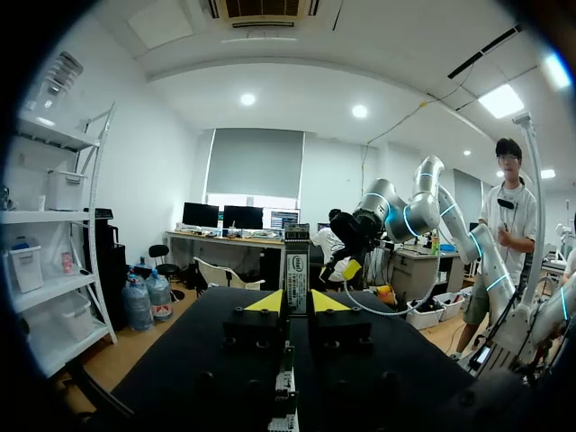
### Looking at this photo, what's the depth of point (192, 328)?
0.4 m

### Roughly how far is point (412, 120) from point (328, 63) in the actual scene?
1.4 m

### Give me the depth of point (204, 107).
2.1 m

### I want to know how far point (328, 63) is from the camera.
1.4 m

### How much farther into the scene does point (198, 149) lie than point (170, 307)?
1.6 m

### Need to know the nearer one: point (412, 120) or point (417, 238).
point (412, 120)

